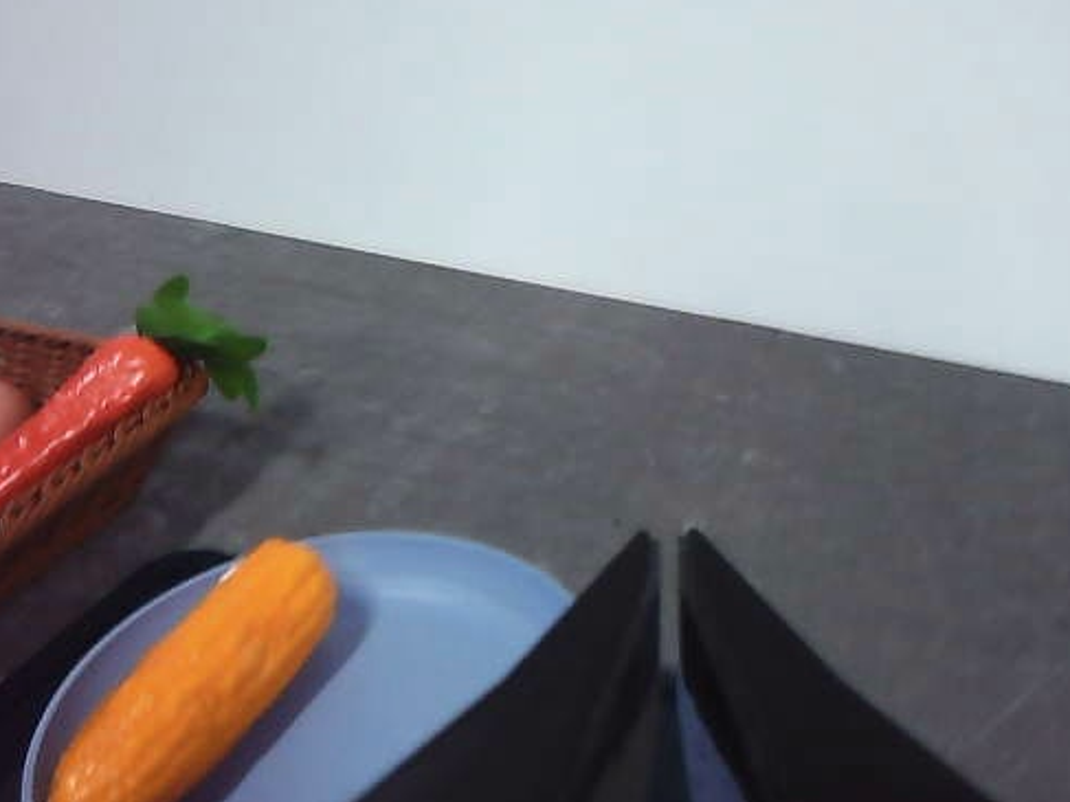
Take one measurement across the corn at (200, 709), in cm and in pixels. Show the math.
Real size ≈ 4.4 cm
Opposite edges: (144, 658), (237, 742)
Size in pixels = √((237 − 144)² + (742 − 658)²) = 125 px
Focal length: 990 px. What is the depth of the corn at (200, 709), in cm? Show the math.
Depth = focal length × real size / size in pixels = 990 × 4.4 / 125 = 34.8 cm
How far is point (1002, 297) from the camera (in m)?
0.720
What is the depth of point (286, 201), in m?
0.847
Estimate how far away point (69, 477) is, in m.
0.419
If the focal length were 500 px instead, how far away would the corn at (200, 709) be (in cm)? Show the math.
Depth = focal length × real size / size in pixels = 500 × 4.4 / 125 = 17.6 cm
